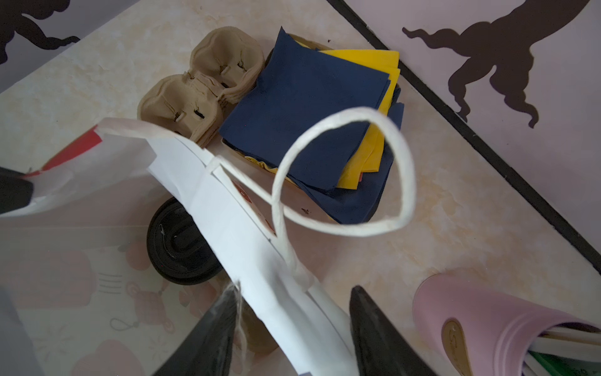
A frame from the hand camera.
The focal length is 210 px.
With x increasing rightward, is the step dx from the black lid located at [184, 260] to the image centre positive?
yes
If the two objects were slid sideways until they lined up along the camera's line of sight, which would be blocked from view, the black lid located at [184, 260] or the brown cup carrier located at [186, 102]?
the brown cup carrier
If the brown cup carrier located at [186, 102] were moved farther out on its current side of the gripper, which way would it go in the image, left or right?
left
Sorting the black lid located at [184, 260] and the brown cup carrier located at [186, 102] by pixel row counted from the top, largest first, which ends up first in the list: the brown cup carrier located at [186, 102] or the black lid located at [184, 260]?
the black lid
With a left-right mirroring error, which side of the gripper would the black lid located at [184, 260] show up on in the camera image, left or right?
right
Suppose someone insists the black lid located at [184, 260] is not farther from the camera than the brown cup carrier located at [186, 102]. Are they right or wrong?
right
